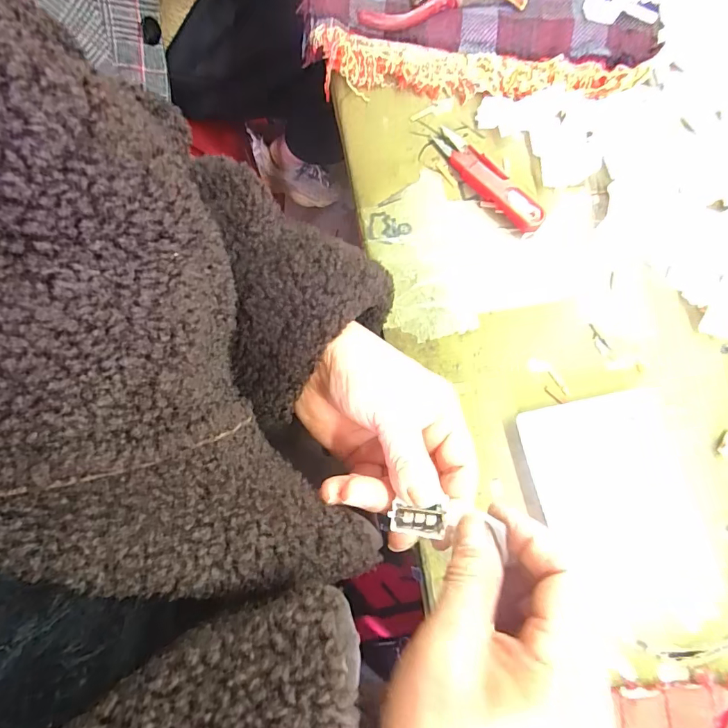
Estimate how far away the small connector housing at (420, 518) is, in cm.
20.6
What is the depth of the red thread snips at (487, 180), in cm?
32.9
